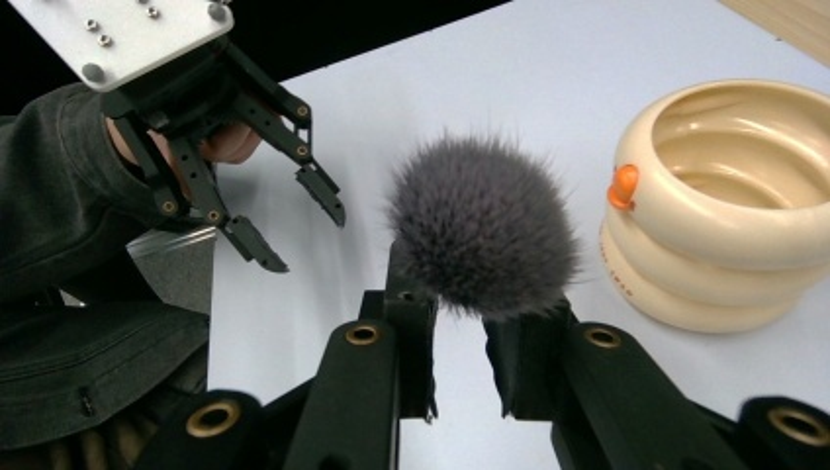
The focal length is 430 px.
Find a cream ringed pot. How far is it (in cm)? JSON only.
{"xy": [727, 206], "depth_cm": 16.7}
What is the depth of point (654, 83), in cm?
35.4
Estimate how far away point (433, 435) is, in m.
0.238
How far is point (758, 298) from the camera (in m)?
0.193
